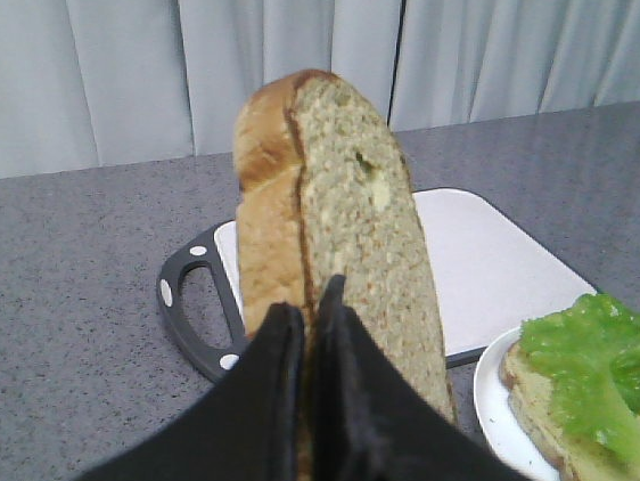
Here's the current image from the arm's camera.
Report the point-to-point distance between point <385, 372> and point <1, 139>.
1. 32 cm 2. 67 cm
2.
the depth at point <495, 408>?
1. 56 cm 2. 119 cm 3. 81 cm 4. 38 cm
4.
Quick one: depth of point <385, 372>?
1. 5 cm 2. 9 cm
2.
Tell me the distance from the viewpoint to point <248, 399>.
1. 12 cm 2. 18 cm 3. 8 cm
3.
